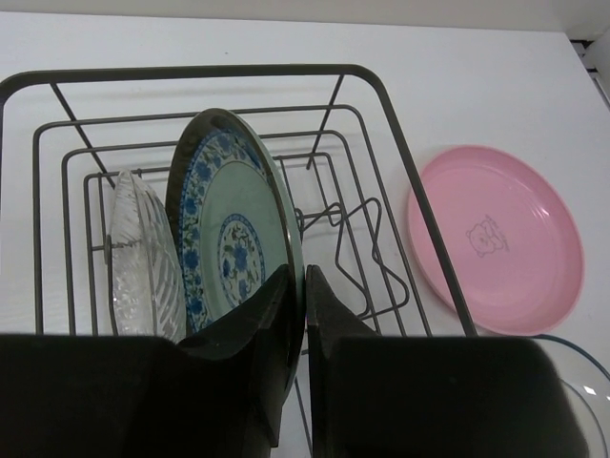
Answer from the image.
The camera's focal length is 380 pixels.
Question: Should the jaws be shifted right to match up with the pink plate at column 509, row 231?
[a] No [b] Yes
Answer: [b] Yes

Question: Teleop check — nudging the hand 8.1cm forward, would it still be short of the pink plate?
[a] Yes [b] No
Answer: [a] Yes

